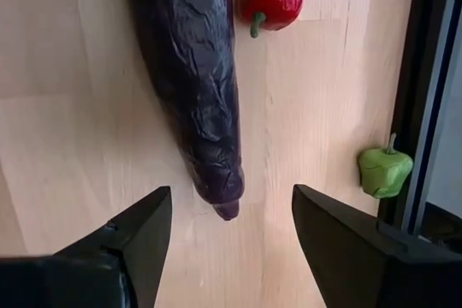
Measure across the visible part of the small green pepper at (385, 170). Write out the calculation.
True size ≈ 3.4 cm
Opposite edges: (372, 148), (398, 193)
Apparent size = √((398 - 372)² + (193 - 148)²) = 52 px
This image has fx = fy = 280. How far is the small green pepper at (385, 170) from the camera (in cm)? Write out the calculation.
Distance from the camera = focal length · true size / apparent size = 280 · 3.4 / 52 = 18.3 cm
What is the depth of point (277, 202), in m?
0.185
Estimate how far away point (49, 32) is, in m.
0.122
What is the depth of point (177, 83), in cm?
11.3
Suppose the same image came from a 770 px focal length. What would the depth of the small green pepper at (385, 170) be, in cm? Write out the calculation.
Distance from the camera = focal length · true size / apparent size = 770 · 3.4 / 52 = 50.3 cm
